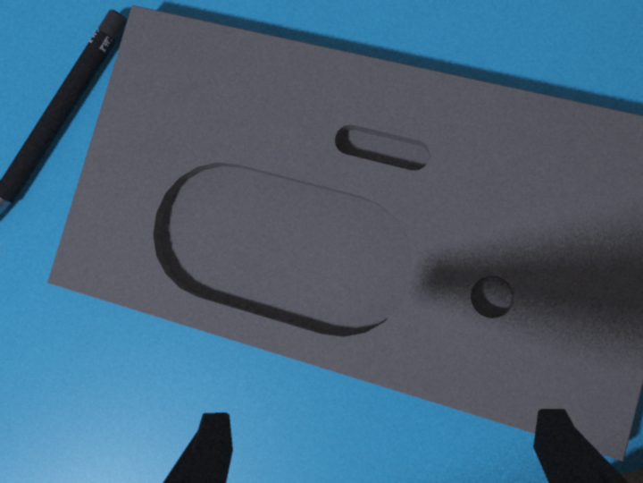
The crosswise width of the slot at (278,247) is 5.0 centimeters.
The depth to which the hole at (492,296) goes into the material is 0.7 centimeters.
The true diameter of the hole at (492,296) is 1.4 centimeters.
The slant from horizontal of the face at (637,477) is 90 deg.
